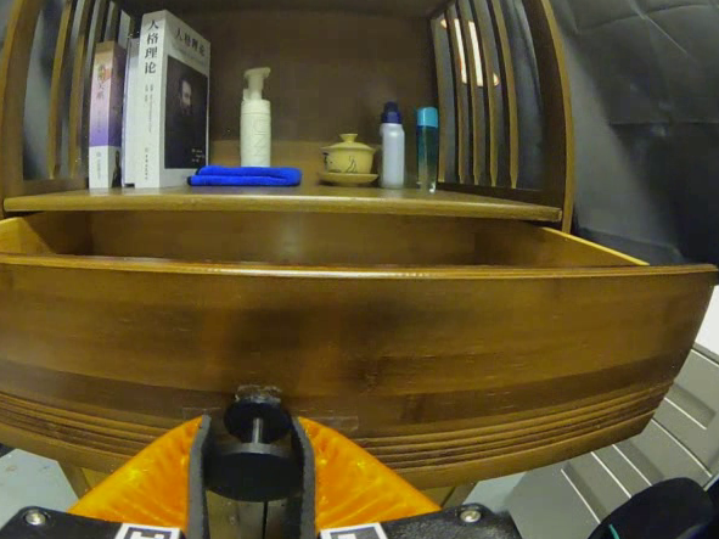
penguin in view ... N
the spot at pixel x=273, y=392 camera distance ... 15.4 cm
range to the round dark knob ... 11.4 cm
the small lidded teacup z distance from camera ... 53.3 cm
the spot at pixel x=500, y=434 / the white pump bottle seen at x=256, y=119 distance ... 51.5 cm
measured depth of the folded blue cloth ... 48.8 cm
distance camera to the spot at pixel x=66, y=168 ... 37.7 cm
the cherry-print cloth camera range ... not in the image
